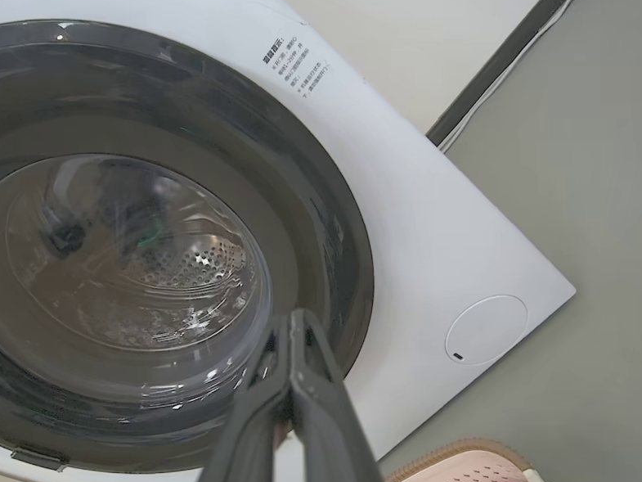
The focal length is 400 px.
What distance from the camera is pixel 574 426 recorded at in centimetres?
46.9

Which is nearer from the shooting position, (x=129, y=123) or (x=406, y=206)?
(x=129, y=123)

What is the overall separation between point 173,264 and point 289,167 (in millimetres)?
192

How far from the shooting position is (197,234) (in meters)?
0.410

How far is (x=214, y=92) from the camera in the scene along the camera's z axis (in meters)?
0.280

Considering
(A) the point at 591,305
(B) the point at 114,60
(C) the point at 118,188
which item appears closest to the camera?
(B) the point at 114,60

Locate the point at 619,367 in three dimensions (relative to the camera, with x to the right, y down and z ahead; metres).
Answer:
(0.334, 0.143, 0.468)

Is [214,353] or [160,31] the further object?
[214,353]

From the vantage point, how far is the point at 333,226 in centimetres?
34.0

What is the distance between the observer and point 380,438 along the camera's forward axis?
580 mm

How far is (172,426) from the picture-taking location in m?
0.461

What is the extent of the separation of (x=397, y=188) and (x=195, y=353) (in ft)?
0.980

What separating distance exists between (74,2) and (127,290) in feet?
0.900

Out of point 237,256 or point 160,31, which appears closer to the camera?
point 160,31

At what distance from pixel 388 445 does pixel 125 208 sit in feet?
1.611

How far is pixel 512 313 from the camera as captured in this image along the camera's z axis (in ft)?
1.655

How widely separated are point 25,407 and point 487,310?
1.775 ft

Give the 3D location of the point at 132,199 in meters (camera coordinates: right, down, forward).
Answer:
(-0.182, -0.040, 0.377)

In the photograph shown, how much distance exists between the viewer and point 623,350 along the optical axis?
1.557ft

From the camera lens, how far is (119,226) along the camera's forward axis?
390 millimetres

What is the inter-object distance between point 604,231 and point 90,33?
0.621m

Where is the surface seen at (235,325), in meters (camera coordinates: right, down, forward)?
(-0.098, 0.097, 0.453)

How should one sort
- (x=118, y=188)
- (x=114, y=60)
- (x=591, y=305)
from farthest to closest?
(x=591, y=305) → (x=118, y=188) → (x=114, y=60)
